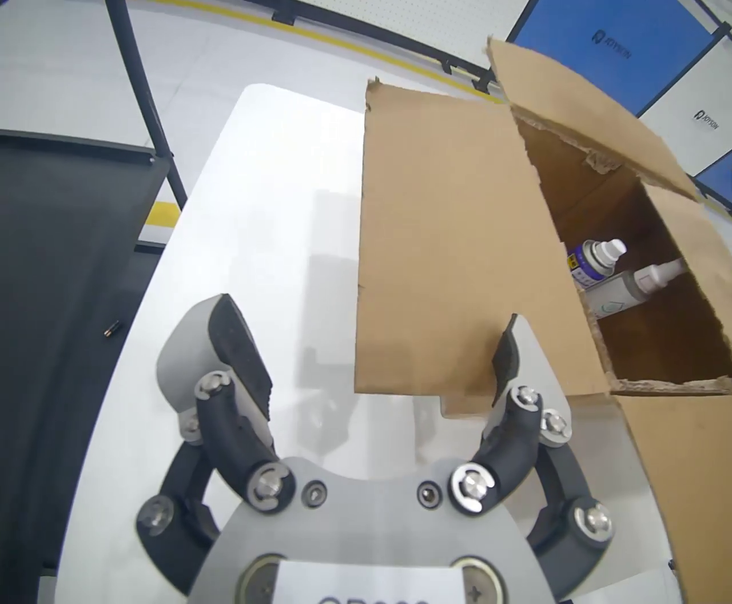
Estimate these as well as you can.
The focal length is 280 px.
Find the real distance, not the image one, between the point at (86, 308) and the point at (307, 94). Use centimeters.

149.1 cm

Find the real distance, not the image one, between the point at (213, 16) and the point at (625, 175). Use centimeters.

222.3 cm

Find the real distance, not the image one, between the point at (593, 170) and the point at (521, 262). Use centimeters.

21.9 cm

